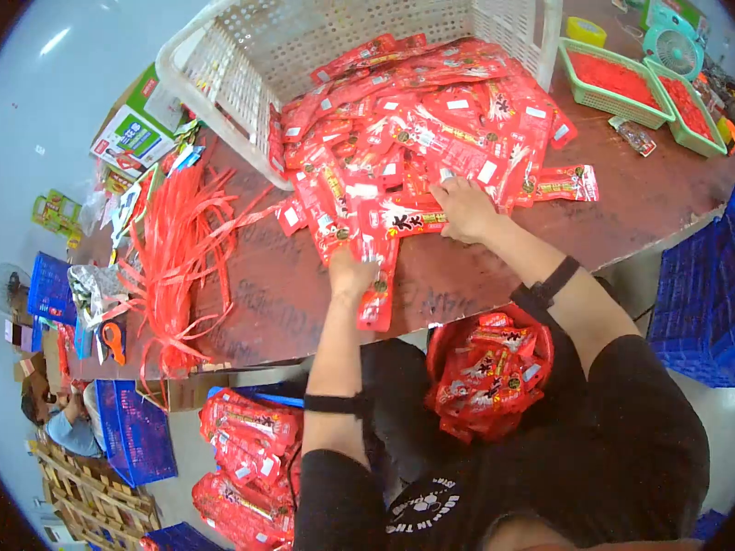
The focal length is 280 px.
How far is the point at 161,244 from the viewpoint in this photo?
644mm

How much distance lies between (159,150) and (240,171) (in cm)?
69.9

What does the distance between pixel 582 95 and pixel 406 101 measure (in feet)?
1.37

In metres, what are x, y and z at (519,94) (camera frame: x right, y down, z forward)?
(0.306, -0.366, 0.424)

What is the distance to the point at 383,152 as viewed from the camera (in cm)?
48.7

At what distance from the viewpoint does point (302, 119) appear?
0.54 meters

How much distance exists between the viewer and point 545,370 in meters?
0.42

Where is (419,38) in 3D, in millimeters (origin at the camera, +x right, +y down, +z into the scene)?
(126, -596, 515)

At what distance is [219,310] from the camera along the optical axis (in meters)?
0.57

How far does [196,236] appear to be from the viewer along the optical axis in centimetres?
65.2

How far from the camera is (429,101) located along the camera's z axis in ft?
1.56

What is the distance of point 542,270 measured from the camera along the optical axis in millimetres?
295

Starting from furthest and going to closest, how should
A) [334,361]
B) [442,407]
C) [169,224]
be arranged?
[169,224] > [442,407] > [334,361]

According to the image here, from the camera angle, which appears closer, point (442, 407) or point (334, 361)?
point (334, 361)

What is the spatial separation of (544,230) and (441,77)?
0.36 metres

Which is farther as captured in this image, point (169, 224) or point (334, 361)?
point (169, 224)

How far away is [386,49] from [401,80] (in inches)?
6.80

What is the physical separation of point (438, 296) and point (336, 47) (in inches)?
24.69

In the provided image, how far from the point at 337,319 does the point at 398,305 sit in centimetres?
13.9

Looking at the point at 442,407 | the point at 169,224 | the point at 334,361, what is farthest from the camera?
the point at 169,224

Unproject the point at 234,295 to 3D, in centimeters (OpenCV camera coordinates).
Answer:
(-28.8, 4.5, 56.4)

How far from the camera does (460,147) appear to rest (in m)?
0.45
